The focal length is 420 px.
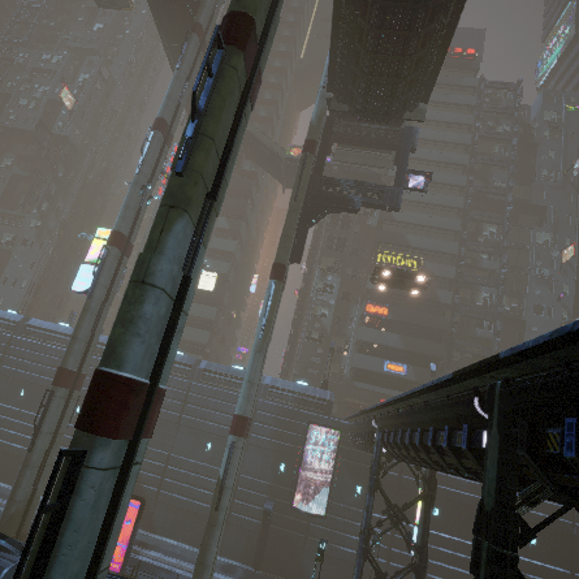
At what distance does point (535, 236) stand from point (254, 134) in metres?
35.6

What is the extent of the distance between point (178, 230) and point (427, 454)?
1032 cm

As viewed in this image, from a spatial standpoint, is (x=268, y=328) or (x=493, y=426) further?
(x=268, y=328)

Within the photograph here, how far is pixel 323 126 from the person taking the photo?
30448 millimetres

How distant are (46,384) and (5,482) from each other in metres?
8.42

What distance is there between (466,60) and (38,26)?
7048 cm

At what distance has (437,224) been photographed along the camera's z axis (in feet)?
165

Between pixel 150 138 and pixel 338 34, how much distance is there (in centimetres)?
1364

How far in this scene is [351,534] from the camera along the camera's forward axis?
103 feet

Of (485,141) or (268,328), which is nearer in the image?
(268,328)

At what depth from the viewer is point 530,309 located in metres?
49.7

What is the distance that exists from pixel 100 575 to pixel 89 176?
216ft

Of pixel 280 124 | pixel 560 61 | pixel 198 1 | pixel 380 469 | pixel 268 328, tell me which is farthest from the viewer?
pixel 560 61

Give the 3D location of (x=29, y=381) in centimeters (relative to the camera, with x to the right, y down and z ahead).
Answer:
(-2353, 835, 3541)

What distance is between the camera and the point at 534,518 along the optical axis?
31577mm

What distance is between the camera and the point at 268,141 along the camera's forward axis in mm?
49301

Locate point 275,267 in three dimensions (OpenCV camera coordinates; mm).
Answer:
(-946, -1304, 24837)

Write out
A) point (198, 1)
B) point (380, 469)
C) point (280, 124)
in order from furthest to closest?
point (280, 124)
point (198, 1)
point (380, 469)

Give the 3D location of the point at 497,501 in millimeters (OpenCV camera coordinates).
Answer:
(3727, 3848, 7892)

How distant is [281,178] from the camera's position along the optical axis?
51.4m

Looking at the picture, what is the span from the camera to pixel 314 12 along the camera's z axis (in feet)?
231

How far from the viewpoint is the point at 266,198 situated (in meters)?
65.7
